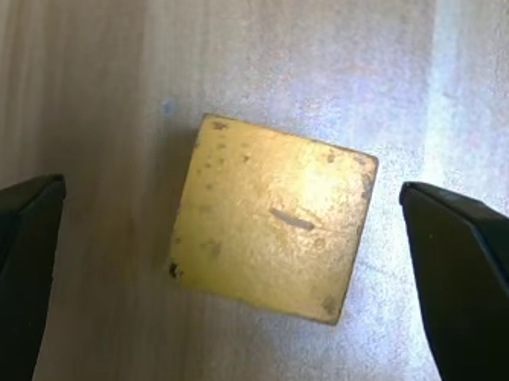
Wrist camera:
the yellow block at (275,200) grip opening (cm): 4
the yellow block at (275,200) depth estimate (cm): 12
